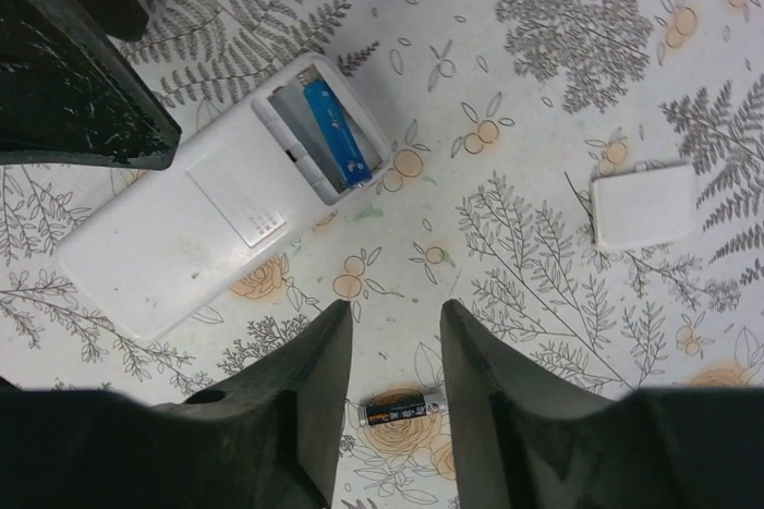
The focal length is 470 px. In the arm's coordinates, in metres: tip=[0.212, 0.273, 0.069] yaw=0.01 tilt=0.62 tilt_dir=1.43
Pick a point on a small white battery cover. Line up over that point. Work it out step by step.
Small white battery cover: pixel (645, 205)
Going straight down, the gripper lands at: (381, 256)
Offset right in the image ≈ 0.121 m
Offset up in the image ≈ 0.021 m
Image right, in the arm's axes = (cos(yaw), sin(yaw)) = (cos(0.01), sin(0.01)) = (1.000, 0.010)
Image up, in the arm's axes = (-sin(yaw), cos(yaw)) = (-0.010, 1.000)
Move = offset right · image right + offset up · image up = 0.121 · (1.000, 0.010) + 0.021 · (-0.010, 1.000) = (0.121, 0.022) m
New position = tip + move = (0.212, 0.273) + (0.121, 0.022) = (0.333, 0.295) m
Distance to move = √(0.121² + 0.022²) = 0.123 m
Lined up to begin with (within 0.02 m)? 0.123 ≥ 0.02, so no
